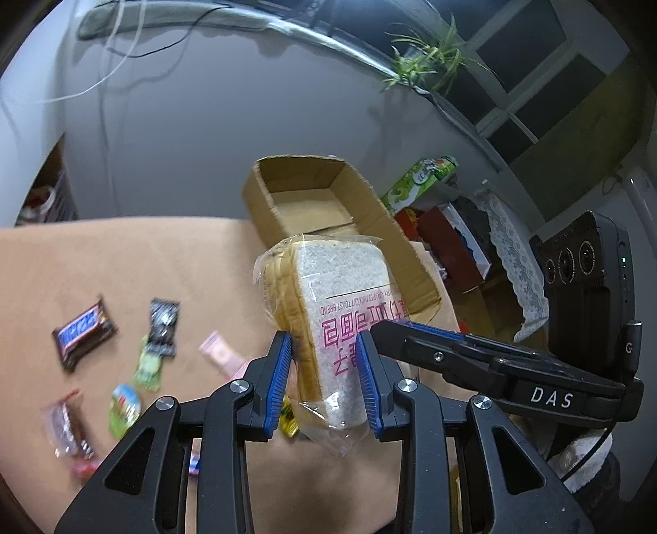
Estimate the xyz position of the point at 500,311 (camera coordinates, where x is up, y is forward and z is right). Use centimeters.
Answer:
(-24.0, 130.3, 111.8)

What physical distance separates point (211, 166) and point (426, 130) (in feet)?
2.170

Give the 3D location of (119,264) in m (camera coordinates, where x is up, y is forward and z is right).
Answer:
(0.009, 0.192, -0.204)

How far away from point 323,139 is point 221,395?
705 millimetres

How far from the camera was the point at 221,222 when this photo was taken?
0.915ft

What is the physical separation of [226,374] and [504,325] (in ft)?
5.351

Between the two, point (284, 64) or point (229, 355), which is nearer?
point (229, 355)

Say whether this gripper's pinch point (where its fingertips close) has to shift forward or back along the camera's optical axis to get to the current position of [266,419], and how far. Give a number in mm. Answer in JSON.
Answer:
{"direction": "back", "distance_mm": 62}

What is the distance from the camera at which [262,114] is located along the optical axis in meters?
0.515

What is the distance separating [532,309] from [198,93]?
141.2 centimetres

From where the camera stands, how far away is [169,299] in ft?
0.688

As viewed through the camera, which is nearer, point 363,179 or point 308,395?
point 308,395

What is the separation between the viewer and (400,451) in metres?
0.247

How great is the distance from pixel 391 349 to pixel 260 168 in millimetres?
254

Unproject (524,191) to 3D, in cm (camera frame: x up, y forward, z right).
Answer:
(45.8, 103.1, 112.5)

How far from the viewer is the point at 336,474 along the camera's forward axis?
20.2cm

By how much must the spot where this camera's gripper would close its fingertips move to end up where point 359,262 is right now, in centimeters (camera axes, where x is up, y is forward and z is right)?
(4.1, 1.2, 2.0)

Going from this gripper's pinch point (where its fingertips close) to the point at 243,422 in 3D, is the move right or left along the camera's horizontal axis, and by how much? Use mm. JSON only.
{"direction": "left", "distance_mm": 24}

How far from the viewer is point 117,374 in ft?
0.497

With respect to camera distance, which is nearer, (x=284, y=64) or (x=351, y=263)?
(x=351, y=263)

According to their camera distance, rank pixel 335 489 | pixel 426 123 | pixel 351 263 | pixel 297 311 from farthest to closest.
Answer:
pixel 426 123 > pixel 335 489 > pixel 351 263 > pixel 297 311

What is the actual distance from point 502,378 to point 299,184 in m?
0.348

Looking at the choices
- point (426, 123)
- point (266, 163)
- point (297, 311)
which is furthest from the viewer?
point (426, 123)

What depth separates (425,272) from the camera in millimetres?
323

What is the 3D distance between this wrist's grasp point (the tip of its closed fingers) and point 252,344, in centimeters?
12.9

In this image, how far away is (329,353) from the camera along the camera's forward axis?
0.113 meters

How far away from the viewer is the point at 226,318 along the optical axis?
0.762 ft
